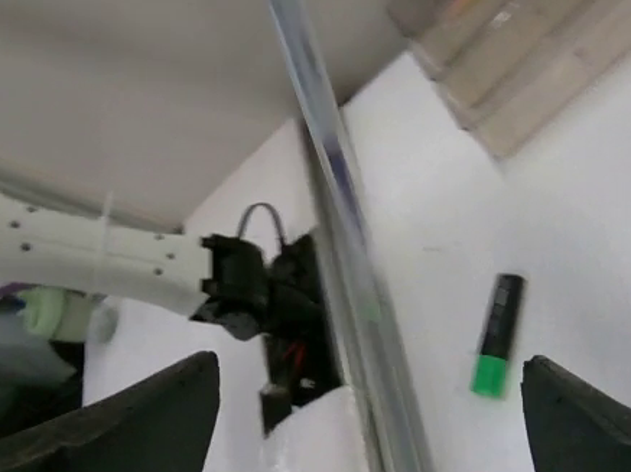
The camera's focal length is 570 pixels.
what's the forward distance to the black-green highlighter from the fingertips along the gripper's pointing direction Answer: 17.4 cm
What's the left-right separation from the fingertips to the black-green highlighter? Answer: right 8.7 cm
